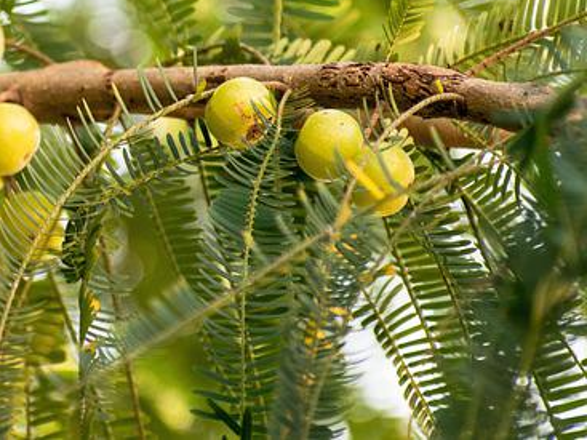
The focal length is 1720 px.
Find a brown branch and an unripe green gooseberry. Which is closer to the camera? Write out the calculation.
Brown branch: at (99, 93), depth ~ 68.8 cm
Unripe green gooseberry: at (383, 180), depth ~ 57.9 cm
Compare the depths: 57.9 < 68.8
Closer: unripe green gooseberry
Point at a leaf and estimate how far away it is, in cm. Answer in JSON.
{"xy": [411, 5], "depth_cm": 65.5}
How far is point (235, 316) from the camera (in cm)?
54.0
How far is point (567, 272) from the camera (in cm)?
43.0
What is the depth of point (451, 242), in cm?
60.8
